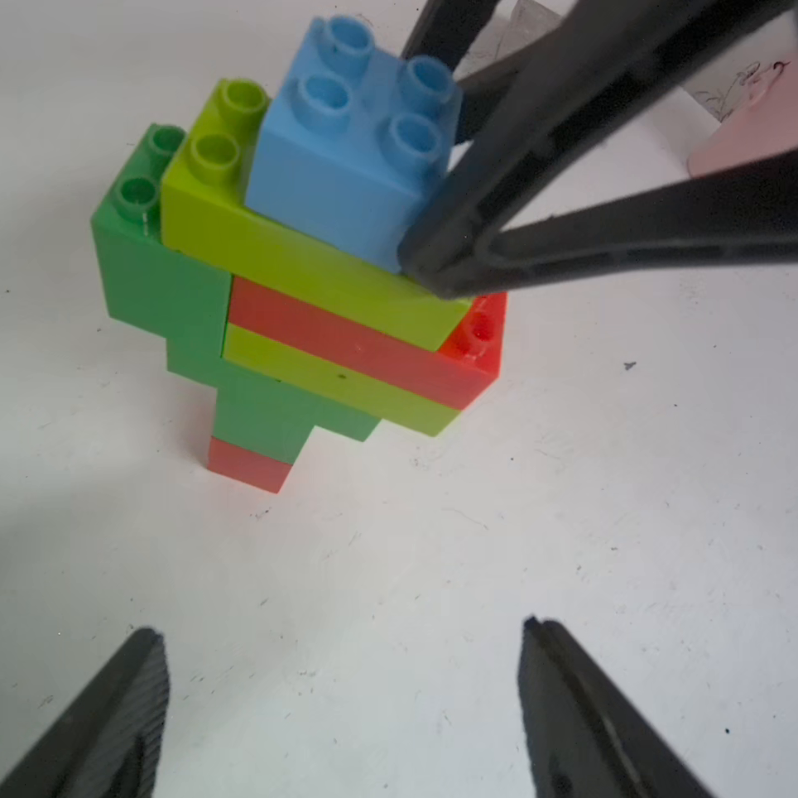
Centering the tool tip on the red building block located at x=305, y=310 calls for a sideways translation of 0.4 in left.
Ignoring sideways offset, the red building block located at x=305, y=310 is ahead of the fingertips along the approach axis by 1.7 in.
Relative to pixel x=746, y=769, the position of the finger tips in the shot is higher.
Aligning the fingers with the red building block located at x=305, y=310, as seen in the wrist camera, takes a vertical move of 1.6 in up.
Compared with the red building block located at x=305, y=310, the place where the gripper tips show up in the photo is lower.
